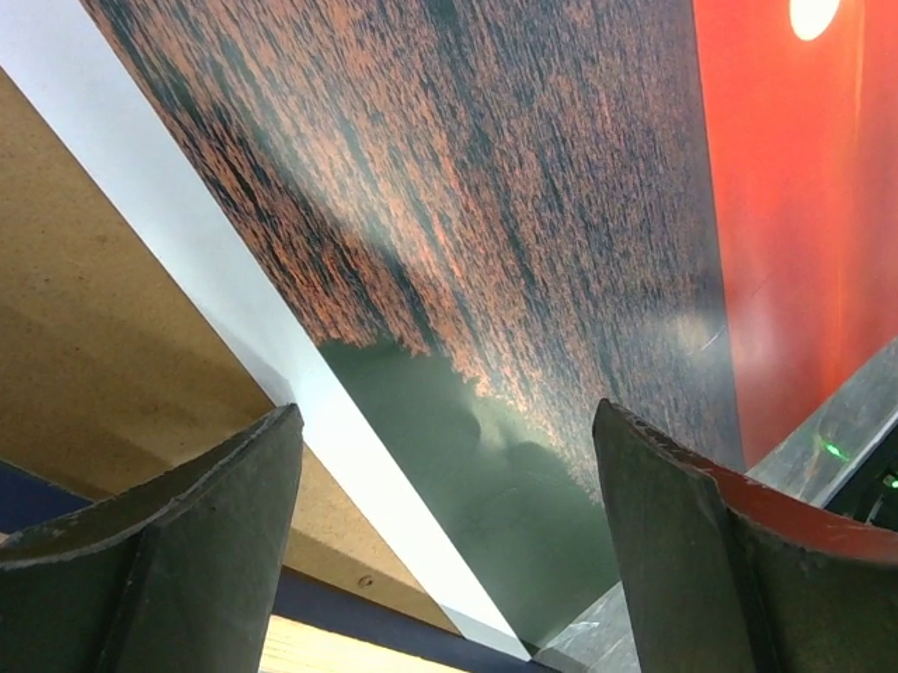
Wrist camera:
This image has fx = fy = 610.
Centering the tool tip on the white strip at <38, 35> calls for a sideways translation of 6.6 centimeters to the left.
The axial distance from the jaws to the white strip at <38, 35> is 2.0 centimeters.
